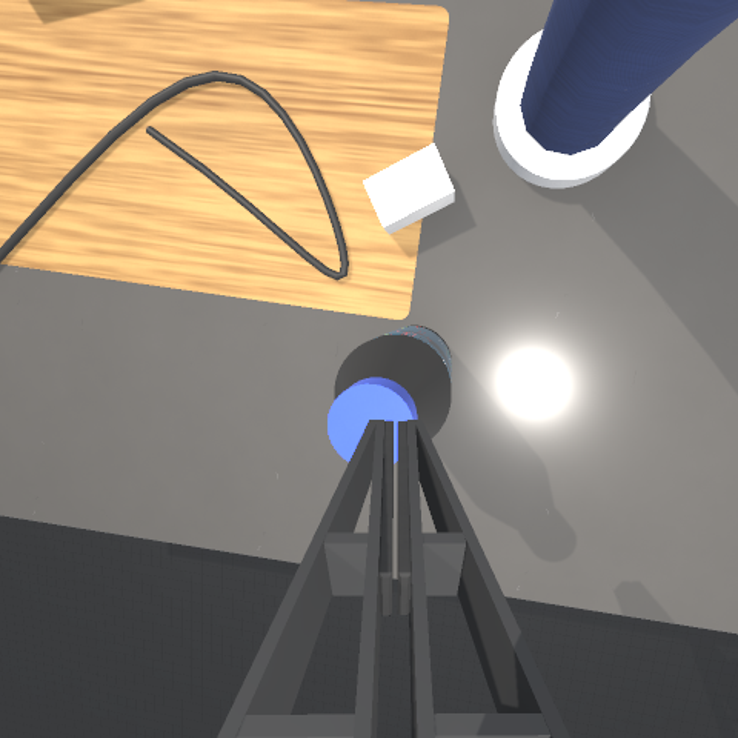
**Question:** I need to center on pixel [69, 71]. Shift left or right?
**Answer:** left

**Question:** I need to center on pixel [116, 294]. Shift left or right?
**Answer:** left

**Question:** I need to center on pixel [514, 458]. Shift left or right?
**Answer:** right

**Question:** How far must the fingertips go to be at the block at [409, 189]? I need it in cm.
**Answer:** 21.0 centimetres

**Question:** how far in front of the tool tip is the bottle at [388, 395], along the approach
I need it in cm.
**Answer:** 4.2 centimetres

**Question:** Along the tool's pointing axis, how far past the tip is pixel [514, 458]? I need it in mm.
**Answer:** 144 millimetres

